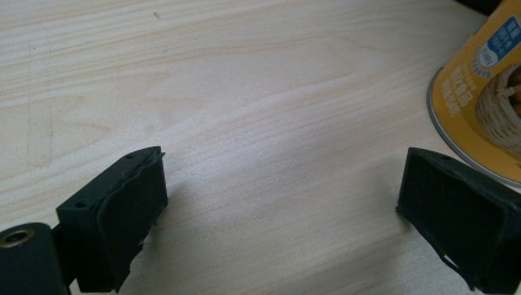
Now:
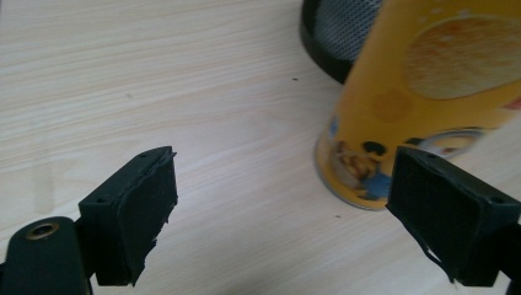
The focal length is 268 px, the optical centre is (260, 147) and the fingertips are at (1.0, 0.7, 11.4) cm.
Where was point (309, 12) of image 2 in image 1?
out of view
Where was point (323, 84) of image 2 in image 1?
[432, 2]
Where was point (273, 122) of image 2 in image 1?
[361, 53]
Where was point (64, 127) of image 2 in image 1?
[71, 53]
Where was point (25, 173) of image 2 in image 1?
[19, 112]
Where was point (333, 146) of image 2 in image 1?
[486, 83]
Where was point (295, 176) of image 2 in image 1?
[401, 131]
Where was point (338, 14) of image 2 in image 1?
out of view
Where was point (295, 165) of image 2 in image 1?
[400, 114]
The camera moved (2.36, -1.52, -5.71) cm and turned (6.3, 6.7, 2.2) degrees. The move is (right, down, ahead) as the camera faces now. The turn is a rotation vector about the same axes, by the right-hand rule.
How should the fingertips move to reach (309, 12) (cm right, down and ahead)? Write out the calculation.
Same point in image 1: out of view, so can't triangulate
Depth by eye ~ 25.0 cm
Right of the camera = (x - centre x) * depth / focal length = (309 - 260) * 25.0 / 268 = 4.6 cm
Down from the camera = (y - centre y) * depth / focal length = (12 - 147) * 25.0 / 268 = -12.6 cm
Offset = (right, down, depth) - fingertips = (4.6, -12.6, 25.0) - (1.0, 0.7, 11.4) = (3.6, -13.3, 13.6) cm
Between the fingers? no
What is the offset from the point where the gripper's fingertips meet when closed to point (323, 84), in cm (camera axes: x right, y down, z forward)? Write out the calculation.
Same point in image 1: (432, 2)
Lens distortion: small
Without the rotation = (432, 2) rotated by (-6.3, -6.7, -2.2) degrees = (379, 40)
Shift in x = 379 - 323 = 56 px
Pixels from centre = 379 - 260 = 119 px
Depth = (focal length * move right - pixels from centre * move ahead) / shift = (268 * 2.36 - 119 * (-5.71)) / 56 = (632.48 - (-679.49)) / 56 = 1311.97 / 56 = 23.4 cm
Right of the camera = (x - centre x) * depth / focal length = (323 - 260) * 23.4 / 268 = 5.5 cm
Down from the camera = (y - centre y) * depth / focal length = (84 - 147) * 23.4 / 268 = -5.5 cm
Offset = (right, down, depth) - fingertips = (5.5, -5.5, 23.4) - (1.0, 0.7, 11.4) = (4.5, -6.2, 12.0) cm
Between the fingers? no
